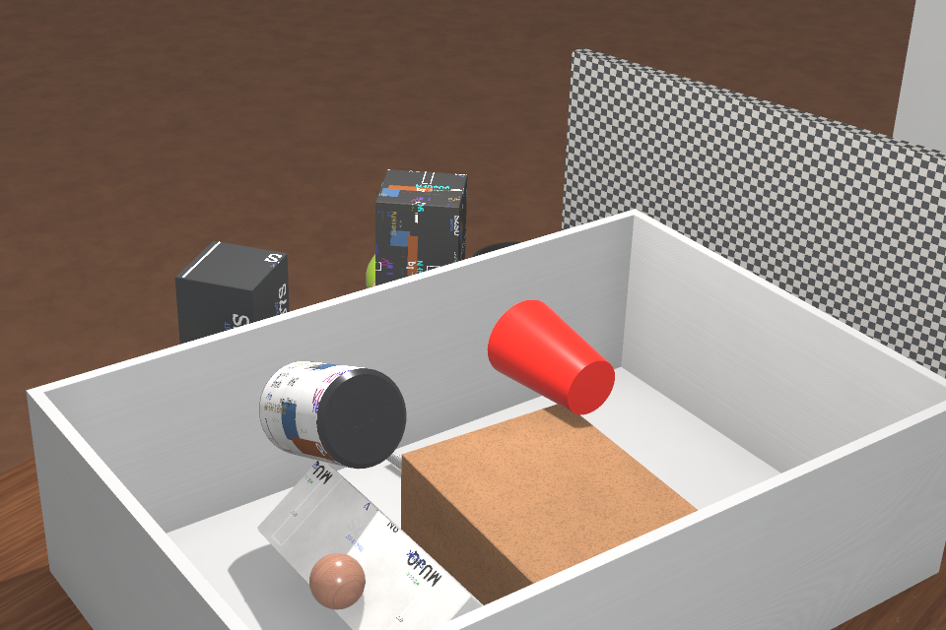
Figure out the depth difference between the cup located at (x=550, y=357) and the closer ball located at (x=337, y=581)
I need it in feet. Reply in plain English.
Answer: Subtracting the depth of the ball located at (x=337, y=581) from that of the cup located at (x=550, y=357) gives 0.6 ft.
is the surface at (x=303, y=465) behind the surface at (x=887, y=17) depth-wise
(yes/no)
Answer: no
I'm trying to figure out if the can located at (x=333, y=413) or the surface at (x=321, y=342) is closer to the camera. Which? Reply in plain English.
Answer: When the can located at (x=333, y=413) and the surface at (x=321, y=342) are compared by distance to the camera, the closer is the can located at (x=333, y=413).
